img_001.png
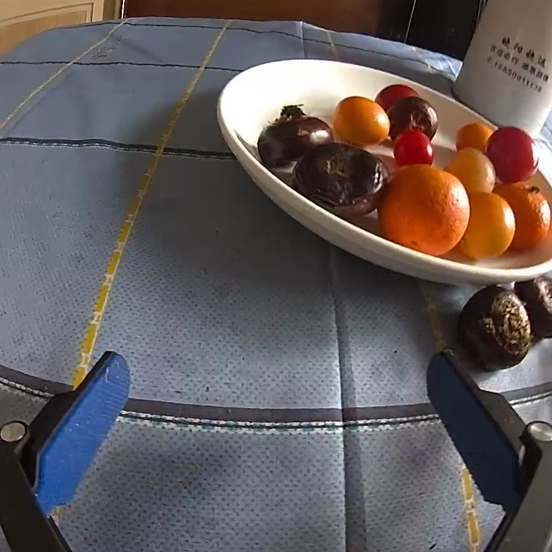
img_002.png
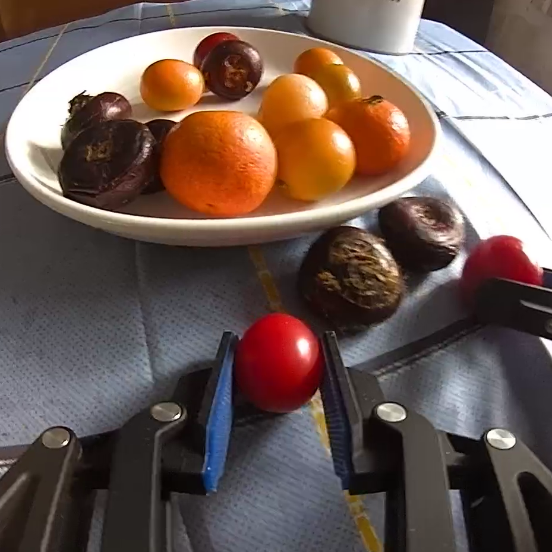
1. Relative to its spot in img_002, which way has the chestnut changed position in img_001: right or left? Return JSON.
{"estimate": "right"}
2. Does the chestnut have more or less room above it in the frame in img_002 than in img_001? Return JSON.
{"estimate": "less"}
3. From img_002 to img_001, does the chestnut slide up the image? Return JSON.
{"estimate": "no"}
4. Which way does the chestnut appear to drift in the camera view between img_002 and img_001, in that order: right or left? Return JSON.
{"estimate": "right"}
